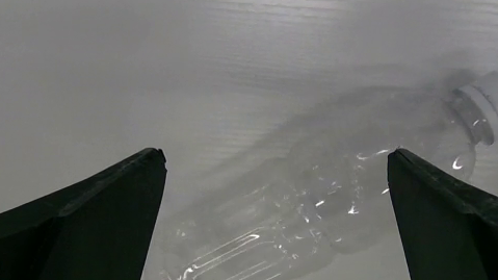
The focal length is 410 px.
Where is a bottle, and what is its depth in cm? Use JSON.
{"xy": [314, 204], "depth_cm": 26.1}
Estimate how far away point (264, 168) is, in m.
0.26
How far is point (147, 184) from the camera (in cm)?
13.3
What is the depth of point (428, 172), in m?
0.11
